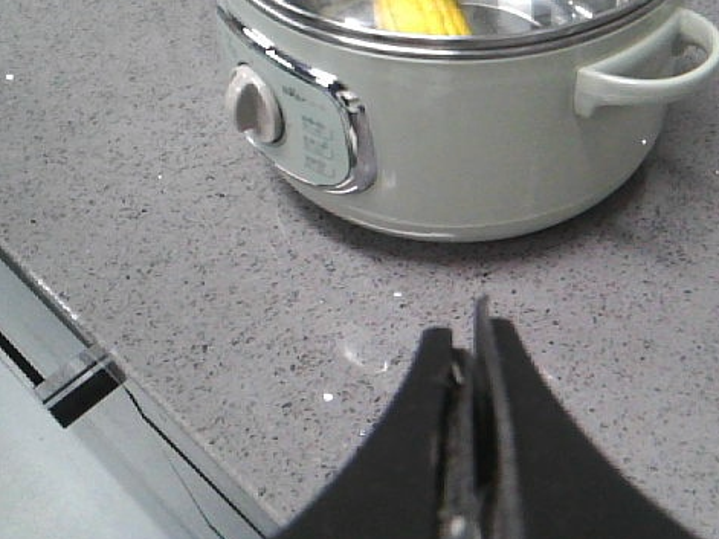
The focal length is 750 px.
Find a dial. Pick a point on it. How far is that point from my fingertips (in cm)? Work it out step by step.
Where the fingertips would meet: pixel (475, 382), depth ≈ 11.7 cm
Dial: pixel (255, 106), depth ≈ 35.2 cm
Forward = object depth − fingertip depth = 35.2 − 11.7 = 23.5 cm
Right of the fingertips ≈ -9.7 cm
Down from the fingertips ≈ -6.5 cm
Distance = √(forward² + right² + down²) = √(23.5² + (-9.7)² + (-6.5)²) = 26.2 cm
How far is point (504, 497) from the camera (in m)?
0.073
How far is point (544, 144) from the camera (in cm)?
33.9
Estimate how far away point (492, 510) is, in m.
0.086
